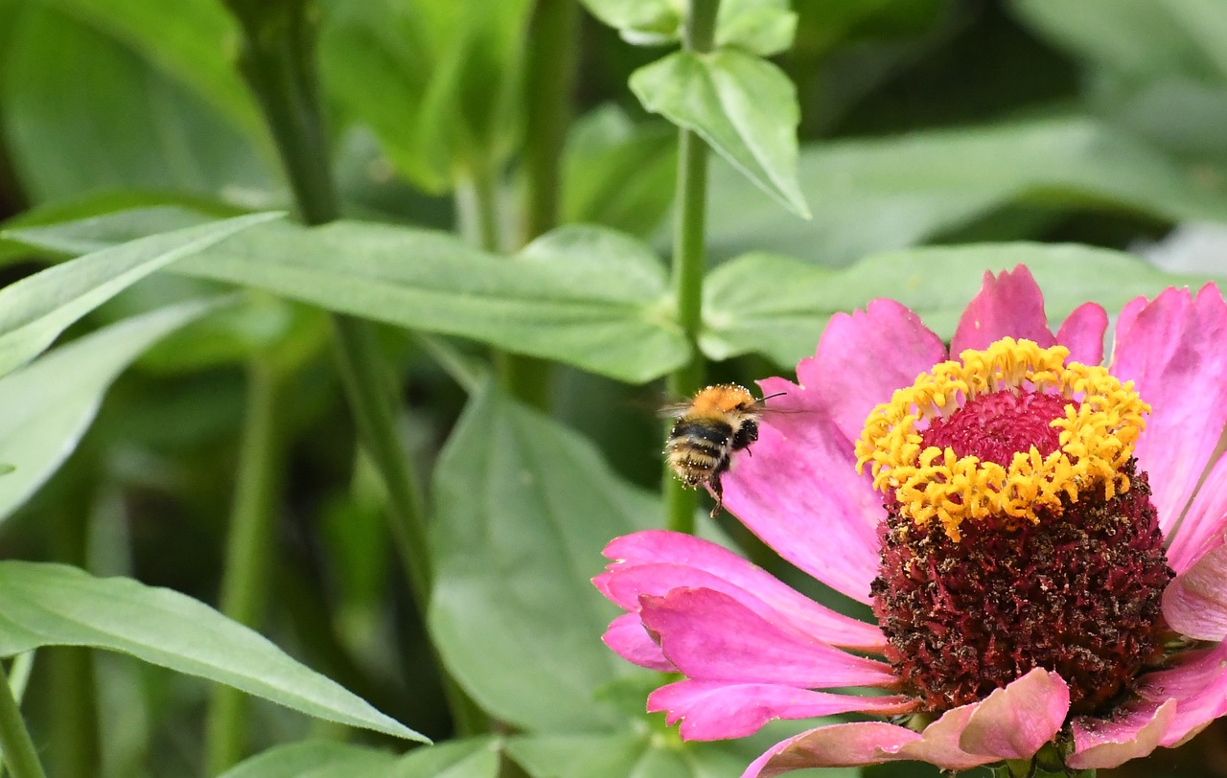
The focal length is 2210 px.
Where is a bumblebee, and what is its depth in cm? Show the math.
Position in the image: (712, 435)
Endpoints: (683, 484), (740, 387)
Apparent size = √((740 - 683)² + (484 - 387)²) = 113 px
Actual size ≈ 1.1 cm
Distance from the camera = focal length × actual size / apparent size = 2210 × 1.1 / 113 = 21.5 cm
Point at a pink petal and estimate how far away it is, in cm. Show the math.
Position in the image: (822, 446)
Endpoints: (790, 560), (879, 300)
Apparent size = √((879 - 790)² + (560 - 300)²) = 275 px
Actual size ≈ 2.7 cm
Distance from the camera = focal length × actual size / apparent size = 2210 × 2.7 / 275 = 21.7 cm
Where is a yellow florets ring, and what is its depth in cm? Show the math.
Position in the image: (1029, 470)
Endpoints: (857, 463), (1148, 411)
Apparent size = √((1148 - 857)² + (463 - 411)²) = 296 px
Actual size ≈ 2.7 cm
Distance from the camera = focal length × actual size / apparent size = 2210 × 2.7 / 296 = 20.2 cm
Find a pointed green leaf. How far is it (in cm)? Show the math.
Position in the image: (455, 285)
Endpoints: (18, 231), (671, 319)
Apparent size = √((671 - 18)² + (319 - 231)²) = 659 px
Actual size ≈ 6.8 cm
Distance from the camera = focal length × actual size / apparent size = 2210 × 6.8 / 659 = 22.8 cm
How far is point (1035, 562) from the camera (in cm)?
20.1
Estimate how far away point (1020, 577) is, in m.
0.201
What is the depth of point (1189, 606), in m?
0.190
